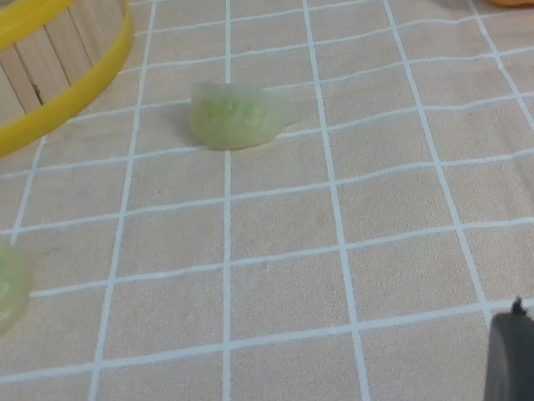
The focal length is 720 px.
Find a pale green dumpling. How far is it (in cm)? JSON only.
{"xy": [240, 116], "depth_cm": 33.9}
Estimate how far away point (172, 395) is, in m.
0.257
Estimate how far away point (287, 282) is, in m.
0.286
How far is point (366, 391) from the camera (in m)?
0.247
